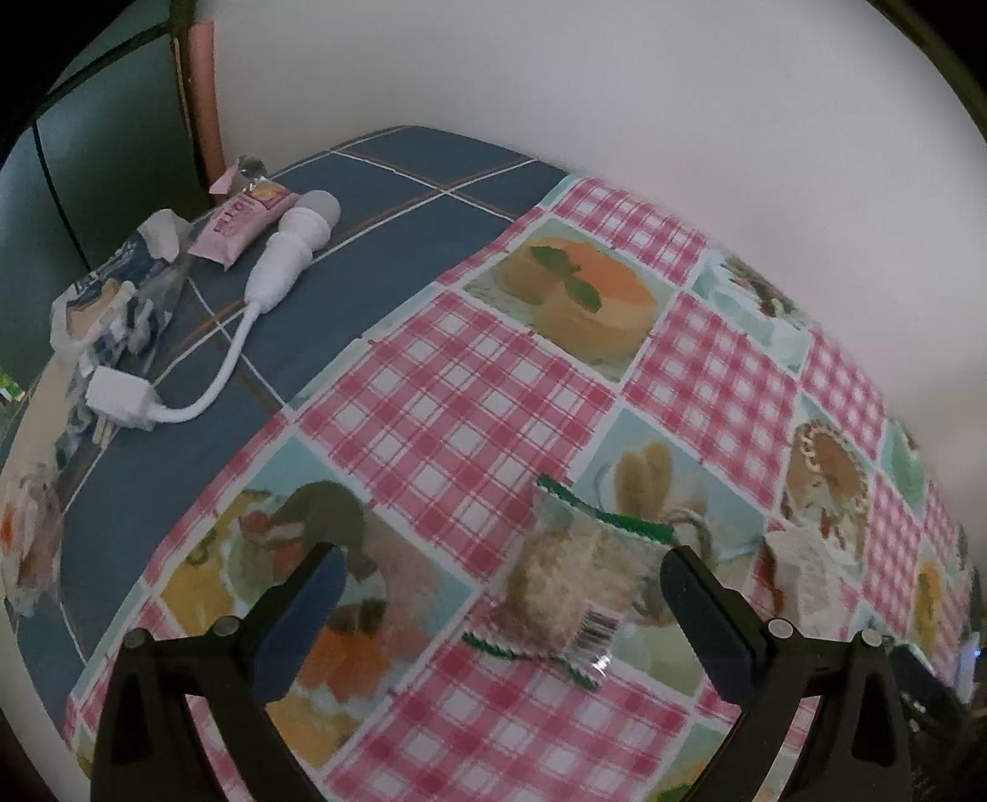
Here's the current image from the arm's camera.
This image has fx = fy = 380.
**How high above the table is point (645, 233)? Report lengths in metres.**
Measured up from the table, point (645, 233) is at 0.021 m.

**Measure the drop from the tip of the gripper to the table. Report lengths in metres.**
To bring its tips level with the table, the hand must descend 0.034 m.

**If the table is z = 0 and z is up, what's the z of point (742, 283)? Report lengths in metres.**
Relative to the table, the height of point (742, 283) is 0.025 m.

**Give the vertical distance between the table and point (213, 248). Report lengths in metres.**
Measured up from the table, point (213, 248) is at 0.023 m.

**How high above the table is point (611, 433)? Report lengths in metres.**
Measured up from the table, point (611, 433) is at 0.000 m.

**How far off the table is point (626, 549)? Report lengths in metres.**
Relative to the table, the height of point (626, 549) is 0.021 m.

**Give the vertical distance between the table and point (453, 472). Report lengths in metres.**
Measured up from the table, point (453, 472) is at 0.000 m.

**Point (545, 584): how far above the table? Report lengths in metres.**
Relative to the table, the height of point (545, 584) is 0.021 m.

